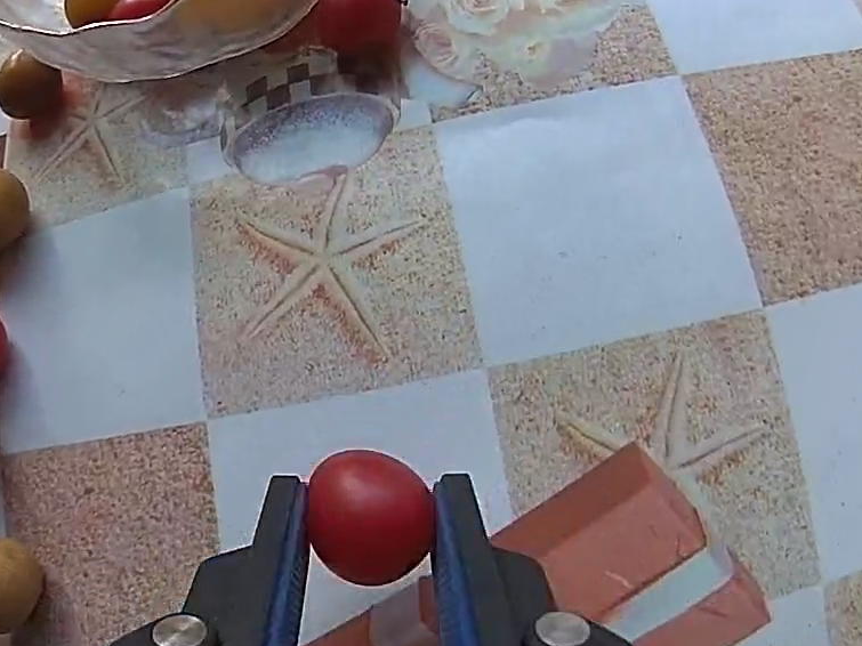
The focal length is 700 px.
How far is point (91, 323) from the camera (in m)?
0.177
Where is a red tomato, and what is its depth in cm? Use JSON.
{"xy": [367, 517], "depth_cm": 10.7}
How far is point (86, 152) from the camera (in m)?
0.194
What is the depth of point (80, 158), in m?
0.194
